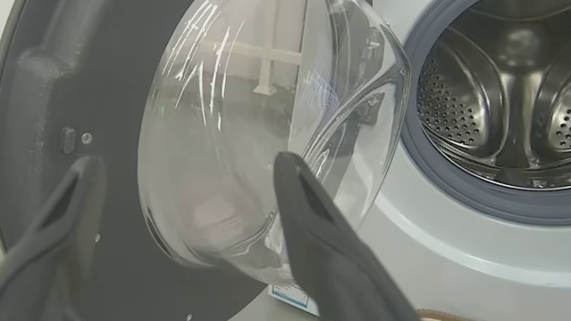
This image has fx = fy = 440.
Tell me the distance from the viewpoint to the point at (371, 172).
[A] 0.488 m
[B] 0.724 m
[A] 0.488 m

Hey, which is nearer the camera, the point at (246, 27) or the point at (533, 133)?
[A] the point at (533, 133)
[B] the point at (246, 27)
[B] the point at (246, 27)

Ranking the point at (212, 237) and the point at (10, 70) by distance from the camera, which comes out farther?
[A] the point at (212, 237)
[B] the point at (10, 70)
[A] the point at (212, 237)

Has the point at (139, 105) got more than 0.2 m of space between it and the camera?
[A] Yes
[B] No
[A] Yes

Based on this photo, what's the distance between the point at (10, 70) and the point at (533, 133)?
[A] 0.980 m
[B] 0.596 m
[A] 0.980 m

